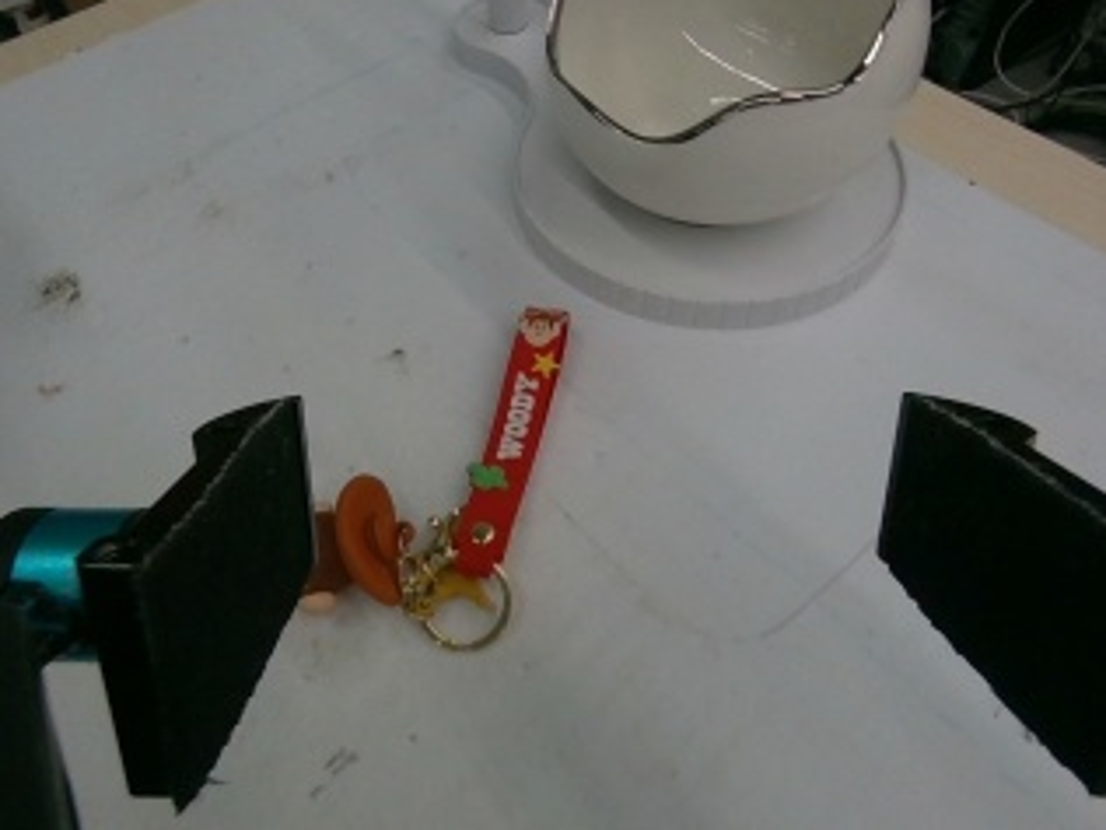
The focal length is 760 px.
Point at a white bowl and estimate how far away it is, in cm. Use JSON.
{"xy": [673, 103], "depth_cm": 33.3}
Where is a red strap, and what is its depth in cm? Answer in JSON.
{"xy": [498, 474], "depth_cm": 25.2}
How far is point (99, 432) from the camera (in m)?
0.28
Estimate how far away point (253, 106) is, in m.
0.39
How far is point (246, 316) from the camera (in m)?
0.31
